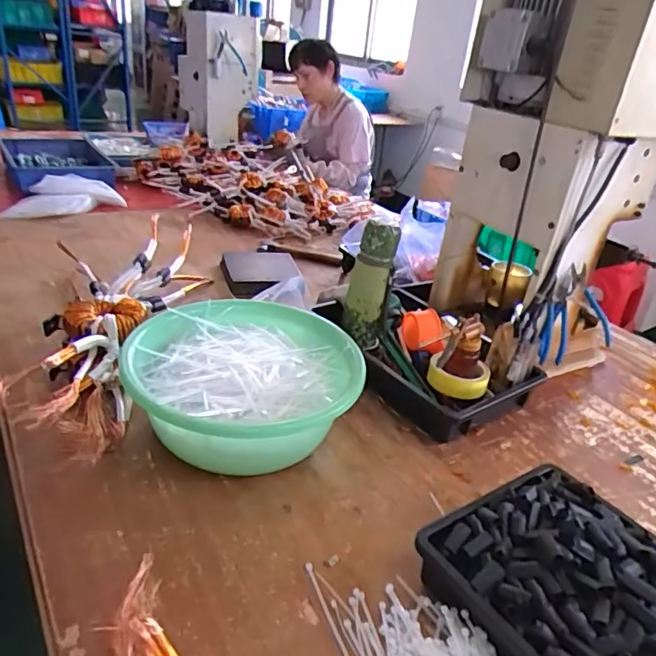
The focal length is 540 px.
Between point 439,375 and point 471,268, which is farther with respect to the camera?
point 471,268

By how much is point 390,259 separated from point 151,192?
0.98 metres

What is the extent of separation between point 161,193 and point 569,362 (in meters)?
1.17

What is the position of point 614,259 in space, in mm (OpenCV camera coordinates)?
(503, -120, 944)

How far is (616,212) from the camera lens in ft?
2.92

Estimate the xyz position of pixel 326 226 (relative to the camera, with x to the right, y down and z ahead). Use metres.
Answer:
(-0.005, -0.273, 1.448)

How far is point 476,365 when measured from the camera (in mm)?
841

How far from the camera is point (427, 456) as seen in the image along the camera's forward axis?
757 mm

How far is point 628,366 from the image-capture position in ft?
3.44

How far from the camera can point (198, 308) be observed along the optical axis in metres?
0.81

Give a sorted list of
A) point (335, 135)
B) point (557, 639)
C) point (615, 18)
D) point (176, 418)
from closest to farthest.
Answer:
point (557, 639) < point (176, 418) < point (615, 18) < point (335, 135)

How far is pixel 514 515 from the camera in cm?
57.6

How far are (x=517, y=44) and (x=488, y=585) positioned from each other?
2.460ft

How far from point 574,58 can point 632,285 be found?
1.75 m

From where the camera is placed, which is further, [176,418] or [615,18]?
[615,18]

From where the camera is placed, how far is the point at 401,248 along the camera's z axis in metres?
1.23

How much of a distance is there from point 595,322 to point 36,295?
1066 millimetres

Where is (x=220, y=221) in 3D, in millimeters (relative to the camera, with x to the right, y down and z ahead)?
(-288, -284, 1437)

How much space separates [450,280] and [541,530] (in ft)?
2.12

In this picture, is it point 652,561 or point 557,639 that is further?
point 652,561

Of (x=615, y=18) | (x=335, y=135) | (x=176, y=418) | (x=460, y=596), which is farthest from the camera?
(x=335, y=135)

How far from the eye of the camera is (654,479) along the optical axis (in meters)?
0.77

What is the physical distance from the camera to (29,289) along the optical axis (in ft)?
3.28
